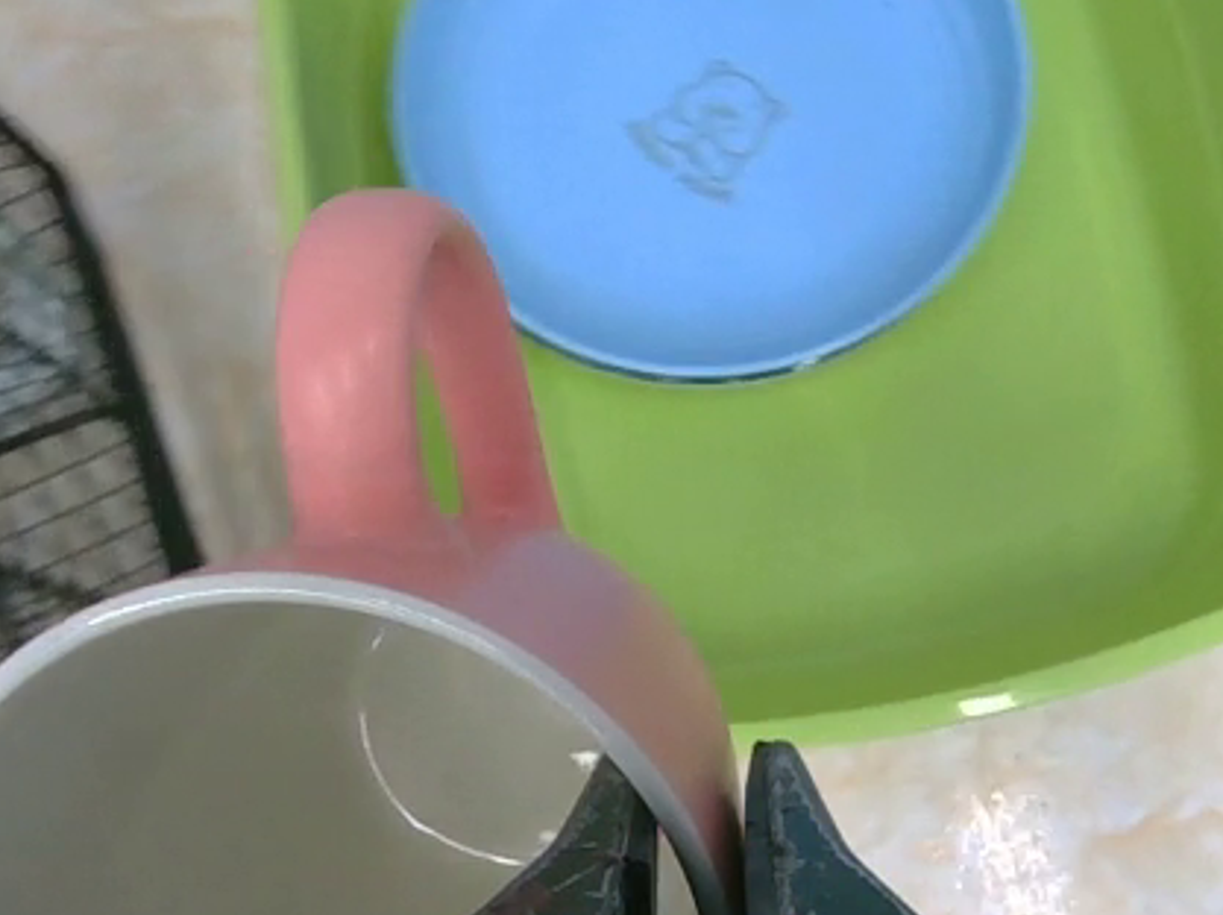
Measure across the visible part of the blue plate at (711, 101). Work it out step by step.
True size ≈ 19.8 cm
Edge pixels: (394, 130), (1025, 130)
Size in the image = 1025 - 394 = 631 px
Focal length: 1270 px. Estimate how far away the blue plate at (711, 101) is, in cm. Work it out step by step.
Distance from the camera = focal length · true size / size in the image = 1270 · 19.8 / 631 = 39.9 cm
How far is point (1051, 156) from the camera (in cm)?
42.9
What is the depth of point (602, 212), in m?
0.416
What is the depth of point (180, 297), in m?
0.428
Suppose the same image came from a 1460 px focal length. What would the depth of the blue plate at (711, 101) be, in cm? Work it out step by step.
Distance from the camera = focal length · true size / size in the image = 1460 · 19.8 / 631 = 45.8 cm
